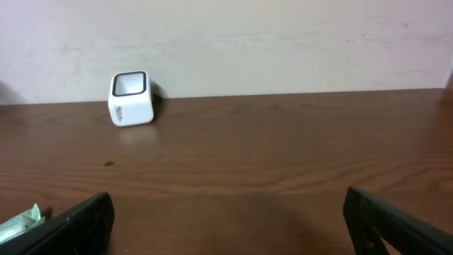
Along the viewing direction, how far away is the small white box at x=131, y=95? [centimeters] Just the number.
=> 47.5
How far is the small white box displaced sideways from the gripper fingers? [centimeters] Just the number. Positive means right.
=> -19.6
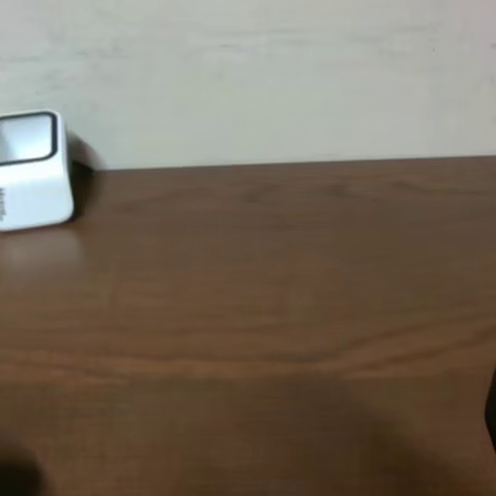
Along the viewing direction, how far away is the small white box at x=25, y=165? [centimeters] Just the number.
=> 47.3
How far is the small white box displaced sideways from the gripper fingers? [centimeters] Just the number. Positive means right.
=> -19.5
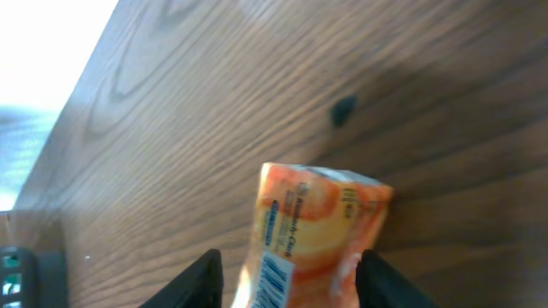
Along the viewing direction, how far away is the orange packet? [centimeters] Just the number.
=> 8.2
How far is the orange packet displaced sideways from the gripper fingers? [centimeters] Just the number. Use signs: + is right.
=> 1.1
